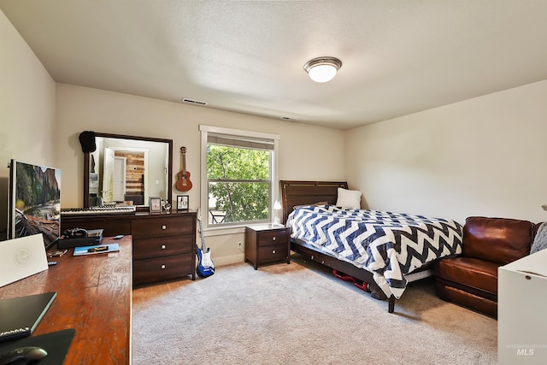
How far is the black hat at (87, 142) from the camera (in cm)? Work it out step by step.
Edge pixels: (87, 130), (87, 153)
Real size ≈ 26.3 cm
Size in the image = 153 - 130 = 23 px
Focal length ≈ 250 px
Depth = focal length · real size / size in the image = 250 · 26.3 / 23 = 285.9 cm
